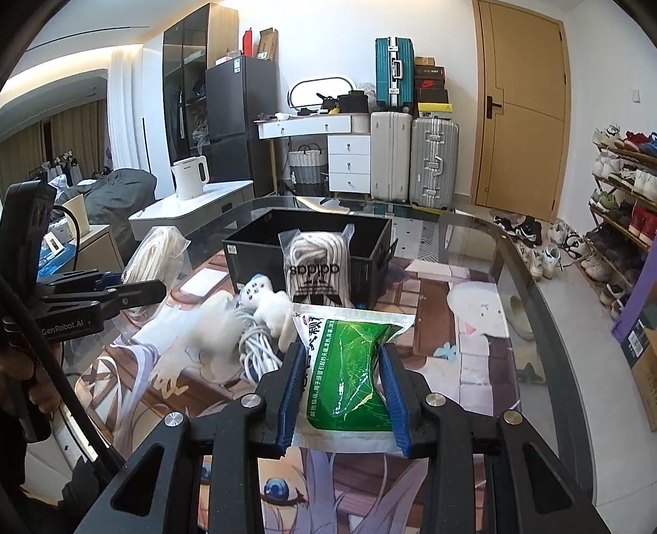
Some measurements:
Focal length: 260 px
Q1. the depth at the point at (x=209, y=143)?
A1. About 229.7 centimeters.

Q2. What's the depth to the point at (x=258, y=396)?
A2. About 7.8 centimeters from the camera.

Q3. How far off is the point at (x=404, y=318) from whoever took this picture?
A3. It's roughly 13.3 centimeters from the lens.

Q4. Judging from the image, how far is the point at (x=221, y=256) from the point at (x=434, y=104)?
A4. They're about 189.2 centimeters apart.

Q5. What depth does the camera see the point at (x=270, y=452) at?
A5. 6.2 centimeters, roughly.

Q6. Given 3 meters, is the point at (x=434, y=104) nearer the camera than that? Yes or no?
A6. Yes

